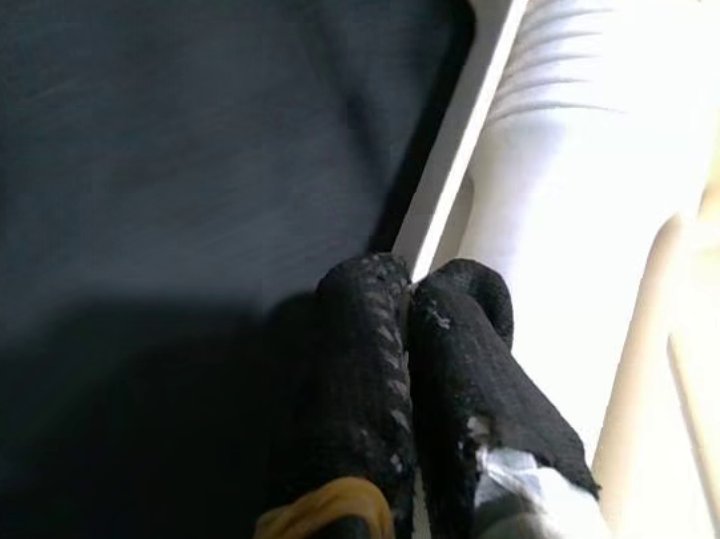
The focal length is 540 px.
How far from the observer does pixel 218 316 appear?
11.3 centimetres

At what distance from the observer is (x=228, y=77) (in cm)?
12.1

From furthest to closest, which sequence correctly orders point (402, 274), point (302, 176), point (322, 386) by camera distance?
point (302, 176)
point (402, 274)
point (322, 386)

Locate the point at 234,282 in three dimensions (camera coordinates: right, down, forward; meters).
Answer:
(-0.027, 0.003, 0.115)

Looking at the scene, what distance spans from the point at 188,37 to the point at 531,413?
0.350 feet

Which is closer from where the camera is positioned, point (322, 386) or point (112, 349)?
point (322, 386)

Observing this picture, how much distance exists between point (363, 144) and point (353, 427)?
0.087 metres

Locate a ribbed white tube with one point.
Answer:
[554,164]

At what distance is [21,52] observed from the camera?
110 millimetres

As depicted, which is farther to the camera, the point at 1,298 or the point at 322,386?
the point at 1,298

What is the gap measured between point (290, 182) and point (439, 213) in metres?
0.035

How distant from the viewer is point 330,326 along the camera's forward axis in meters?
0.071

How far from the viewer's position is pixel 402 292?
86 mm

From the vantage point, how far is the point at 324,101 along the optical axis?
12.9cm

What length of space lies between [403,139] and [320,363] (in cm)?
8.2

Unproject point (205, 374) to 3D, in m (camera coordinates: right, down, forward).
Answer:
(-0.032, 0.022, 0.111)

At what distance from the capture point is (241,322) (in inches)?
4.51

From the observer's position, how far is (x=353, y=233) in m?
0.125
